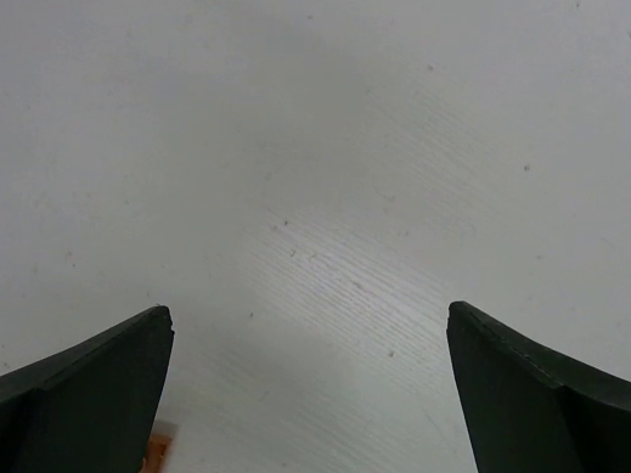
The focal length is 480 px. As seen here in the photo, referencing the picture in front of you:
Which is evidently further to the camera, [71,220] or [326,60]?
[326,60]

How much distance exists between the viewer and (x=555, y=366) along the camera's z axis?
9.0cm

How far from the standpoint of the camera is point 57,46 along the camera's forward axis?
0.978ft

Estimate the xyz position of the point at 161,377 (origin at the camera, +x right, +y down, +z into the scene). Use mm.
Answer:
(-45, 41, 139)

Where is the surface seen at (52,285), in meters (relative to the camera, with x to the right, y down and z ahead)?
(-0.149, 0.028, 0.274)

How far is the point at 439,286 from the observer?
0.297 metres

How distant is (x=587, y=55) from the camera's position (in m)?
0.339

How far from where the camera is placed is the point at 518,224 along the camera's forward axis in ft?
1.018

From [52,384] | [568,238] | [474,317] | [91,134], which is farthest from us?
[568,238]

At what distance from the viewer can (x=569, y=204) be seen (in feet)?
1.039

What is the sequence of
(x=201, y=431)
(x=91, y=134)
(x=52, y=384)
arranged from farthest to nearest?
(x=91, y=134), (x=201, y=431), (x=52, y=384)

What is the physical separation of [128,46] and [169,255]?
134 millimetres

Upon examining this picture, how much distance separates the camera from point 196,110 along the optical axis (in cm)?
30.0

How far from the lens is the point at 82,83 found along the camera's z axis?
0.970 ft

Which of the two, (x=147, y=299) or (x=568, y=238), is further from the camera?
(x=568, y=238)

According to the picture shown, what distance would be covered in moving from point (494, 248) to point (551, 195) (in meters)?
0.056

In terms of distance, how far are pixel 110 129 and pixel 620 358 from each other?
352mm

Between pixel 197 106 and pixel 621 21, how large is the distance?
1.014 ft

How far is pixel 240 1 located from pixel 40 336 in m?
0.238

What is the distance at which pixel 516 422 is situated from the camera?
0.094m

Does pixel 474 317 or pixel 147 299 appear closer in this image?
pixel 474 317

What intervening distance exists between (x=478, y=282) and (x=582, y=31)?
20.2 centimetres

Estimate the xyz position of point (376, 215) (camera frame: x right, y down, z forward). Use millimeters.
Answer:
(38, -13, 301)
